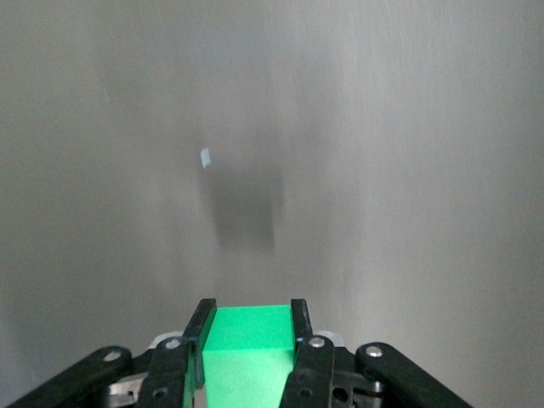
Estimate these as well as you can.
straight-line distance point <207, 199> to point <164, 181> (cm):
3.1
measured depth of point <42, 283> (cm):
24.1
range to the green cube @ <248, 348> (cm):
12.0
